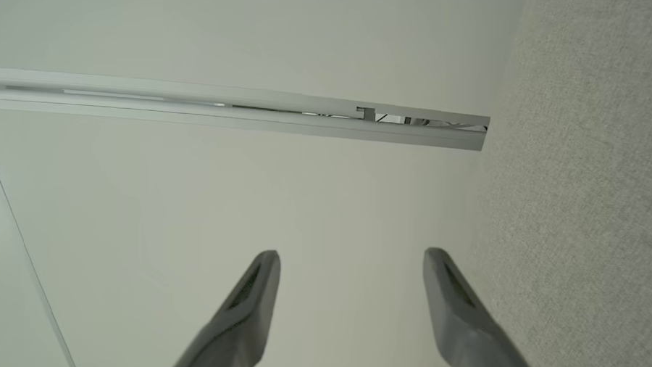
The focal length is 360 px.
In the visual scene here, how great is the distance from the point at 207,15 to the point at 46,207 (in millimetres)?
554

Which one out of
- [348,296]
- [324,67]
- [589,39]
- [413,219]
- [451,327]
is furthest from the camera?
[348,296]

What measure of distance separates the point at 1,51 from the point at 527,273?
3.020 ft

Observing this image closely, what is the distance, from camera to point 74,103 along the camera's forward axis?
27.87 inches

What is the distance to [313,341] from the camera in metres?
0.892

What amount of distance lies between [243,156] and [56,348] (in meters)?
0.798

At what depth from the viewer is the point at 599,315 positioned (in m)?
0.168

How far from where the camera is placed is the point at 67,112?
0.718 meters

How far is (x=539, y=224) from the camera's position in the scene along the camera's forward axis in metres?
0.237

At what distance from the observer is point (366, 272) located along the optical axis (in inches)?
31.39

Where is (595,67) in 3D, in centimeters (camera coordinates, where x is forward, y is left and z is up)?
(20.8, -16.1, 6.9)

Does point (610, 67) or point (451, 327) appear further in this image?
point (610, 67)

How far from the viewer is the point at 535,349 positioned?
8.47 inches

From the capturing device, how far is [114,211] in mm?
791

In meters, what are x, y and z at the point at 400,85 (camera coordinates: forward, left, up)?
(0.650, -0.133, 0.172)

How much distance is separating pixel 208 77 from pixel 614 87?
2.066 feet

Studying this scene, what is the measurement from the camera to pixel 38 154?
757 millimetres

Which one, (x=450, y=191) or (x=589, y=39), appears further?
(x=450, y=191)

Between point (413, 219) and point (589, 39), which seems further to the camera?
point (413, 219)

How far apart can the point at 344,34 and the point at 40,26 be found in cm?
53.3

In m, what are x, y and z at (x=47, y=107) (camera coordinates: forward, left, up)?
(0.714, 0.526, 0.141)

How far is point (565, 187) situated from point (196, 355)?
0.233 m

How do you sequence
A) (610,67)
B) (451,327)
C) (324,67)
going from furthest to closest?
(324,67)
(610,67)
(451,327)
